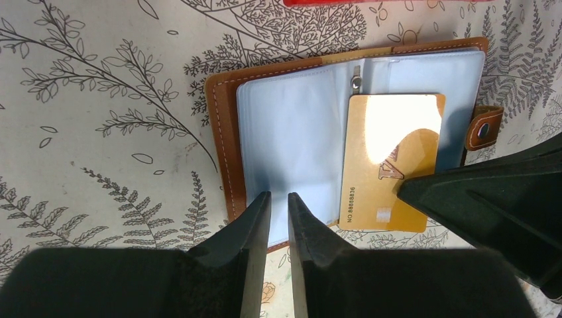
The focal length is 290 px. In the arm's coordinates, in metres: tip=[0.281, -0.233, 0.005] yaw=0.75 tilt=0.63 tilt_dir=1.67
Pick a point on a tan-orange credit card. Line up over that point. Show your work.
Tan-orange credit card: at (393, 120)
Where the gripper would land: (277, 197)
Error right in the image ≈ 0.067 m
Error up in the image ≈ 0.036 m
Image right, in the arm's axes = (cos(yaw), sin(yaw)) = (cos(0.75), sin(0.75)) = (0.732, 0.682)
Image up, in the arm's axes = (-sin(yaw), cos(yaw)) = (-0.682, 0.732)
Move = error right · image right + error up · image up = 0.067 · (0.732, 0.682) + 0.036 · (-0.682, 0.732) = (0.024, 0.072) m
New position = tip + move = (0.281, -0.233) + (0.024, 0.072) = (0.305, -0.161) m
Distance to move = √(0.024² + 0.072²) = 0.076 m
Already lined up (within 0.02 m)? 0.076 ≥ 0.02, so no
